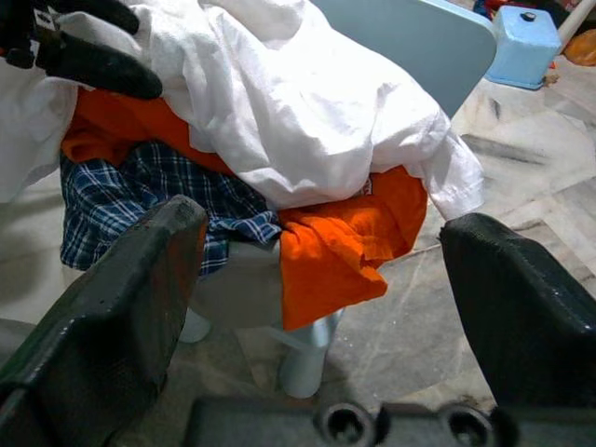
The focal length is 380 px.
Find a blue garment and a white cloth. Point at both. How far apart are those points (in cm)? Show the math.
Blue garment: pixel (108, 197), depth: about 29.2 cm
White cloth: pixel (303, 109), depth: about 29.8 cm
Gap across the image: about 16.6 cm
Depth gap = 29.8 - 29.2 = 0.6 cm
Straight-line distance = sqrt(gap across the image^2 + depth gap^2) = sqrt(16.6^2 + 0.6^2) = 16.6 cm
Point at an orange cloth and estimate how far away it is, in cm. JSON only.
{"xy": [336, 244], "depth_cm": 28.4}
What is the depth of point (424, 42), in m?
0.445
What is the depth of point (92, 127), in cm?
31.5
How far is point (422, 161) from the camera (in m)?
0.310
